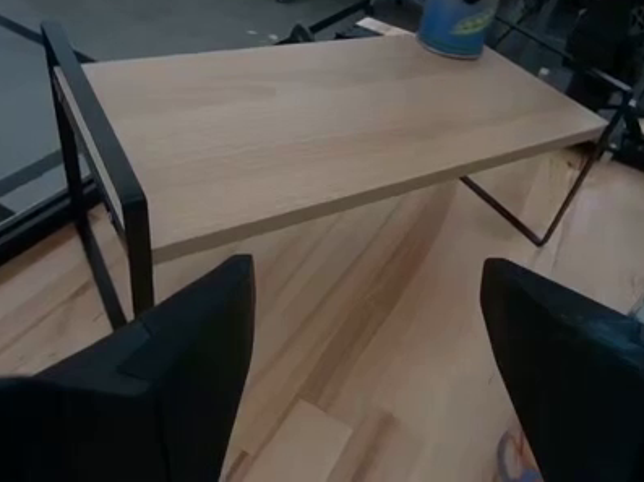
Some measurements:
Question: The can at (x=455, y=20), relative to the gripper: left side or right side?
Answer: right

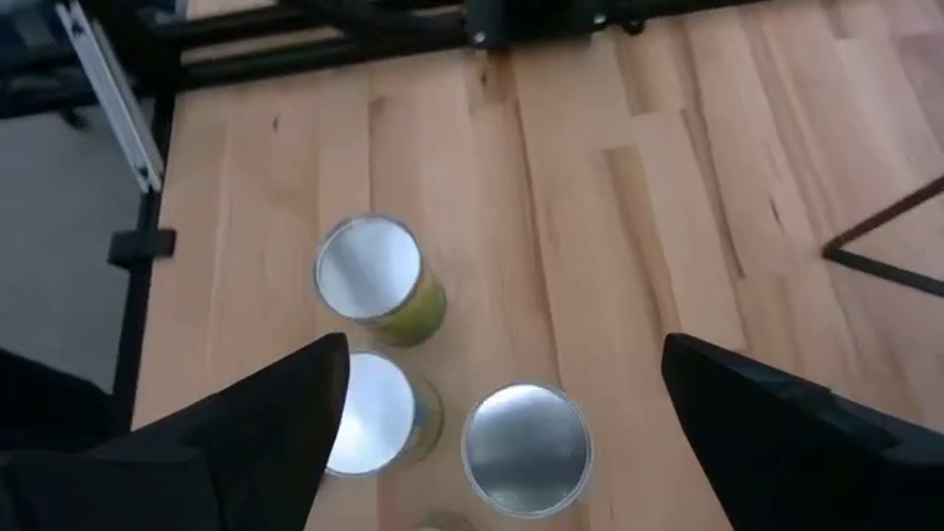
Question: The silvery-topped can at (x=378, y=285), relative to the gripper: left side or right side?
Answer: left

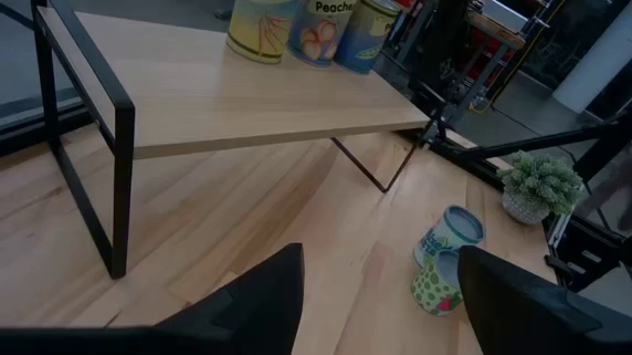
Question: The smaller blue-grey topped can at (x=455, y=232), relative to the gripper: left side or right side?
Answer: right

